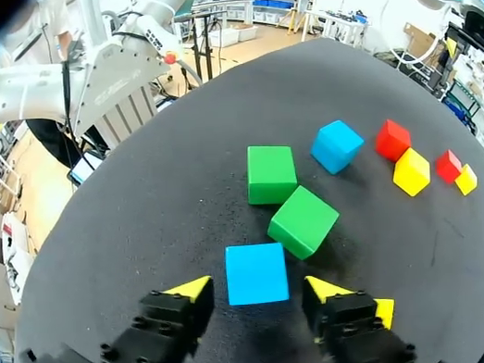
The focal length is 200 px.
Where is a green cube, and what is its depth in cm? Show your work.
Location: (301, 224)
Opposite edges: (281, 207), (323, 239)
Apparent size = sqrt((323 - 281)^2 + (239 - 207)^2) = 53 px
Actual size ≈ 2.9 cm
Depth = focal length * actual size / apparent size = 200 * 2.9 / 53 = 10.9 cm
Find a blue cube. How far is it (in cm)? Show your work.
Location: (255, 267)
Opposite edges: (227, 276), (285, 271)
Apparent size = sqrt((285 - 227)^2 + (276 - 271)^2) = 58 px
Actual size ≈ 2.9 cm
Depth = focal length * actual size / apparent size = 200 * 2.9 / 58 = 10.0 cm
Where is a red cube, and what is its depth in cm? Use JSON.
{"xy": [393, 139], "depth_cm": 15.6}
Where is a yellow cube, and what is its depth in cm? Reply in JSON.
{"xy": [412, 168], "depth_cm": 14.0}
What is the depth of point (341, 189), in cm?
15.4
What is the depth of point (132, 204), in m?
0.134
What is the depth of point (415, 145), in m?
0.200
